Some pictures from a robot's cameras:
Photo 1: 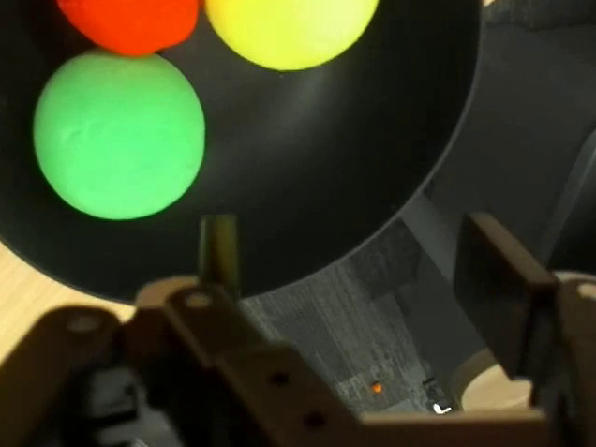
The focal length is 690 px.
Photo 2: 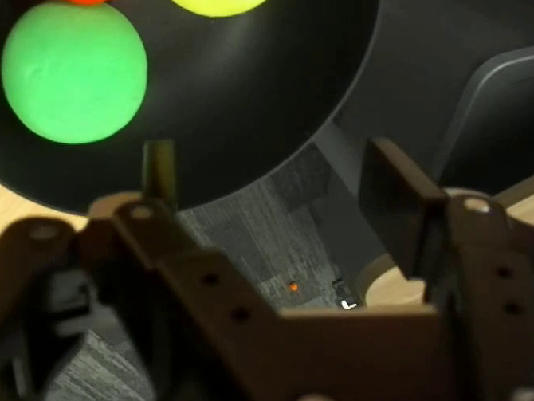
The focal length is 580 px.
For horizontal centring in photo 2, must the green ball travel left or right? right
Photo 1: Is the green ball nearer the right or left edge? left
